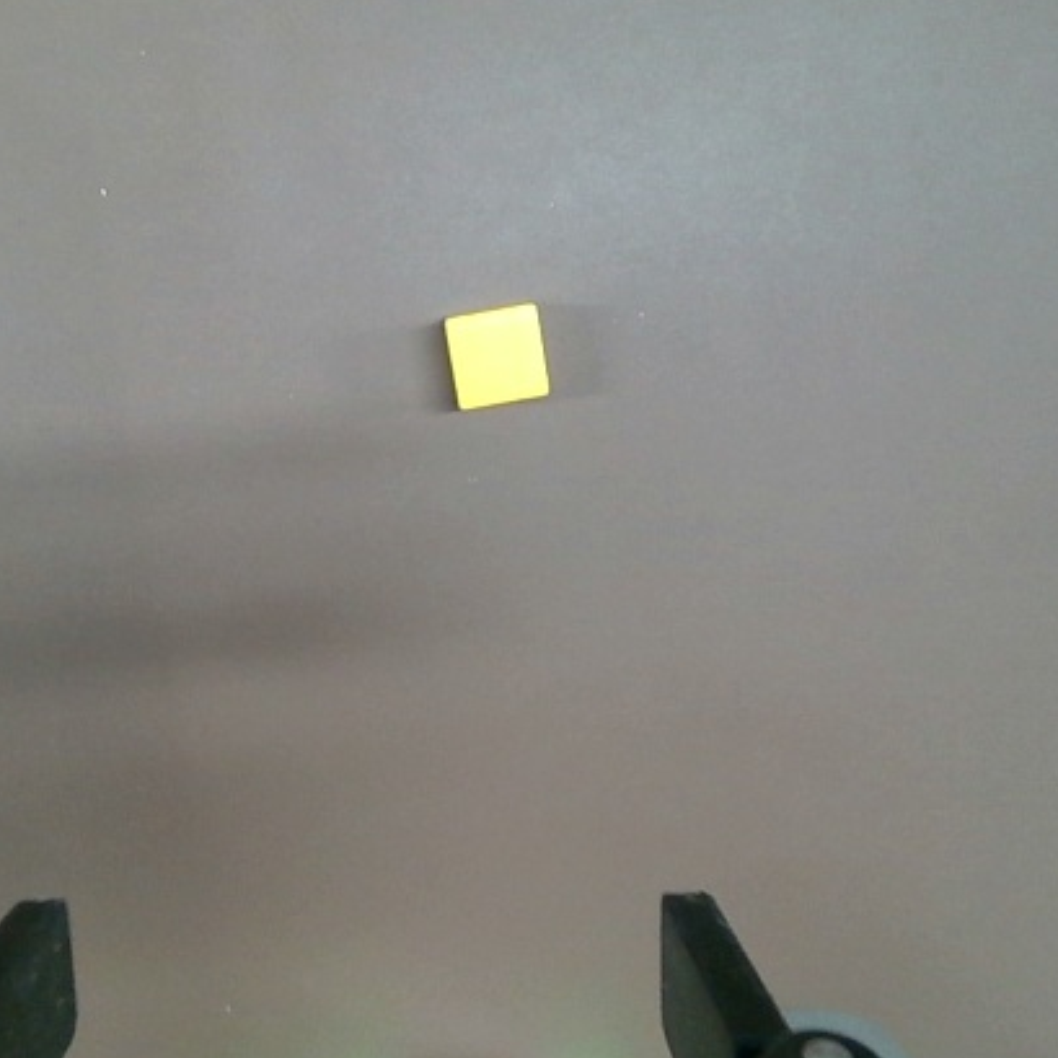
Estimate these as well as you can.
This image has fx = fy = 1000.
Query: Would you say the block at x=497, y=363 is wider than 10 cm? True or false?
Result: false
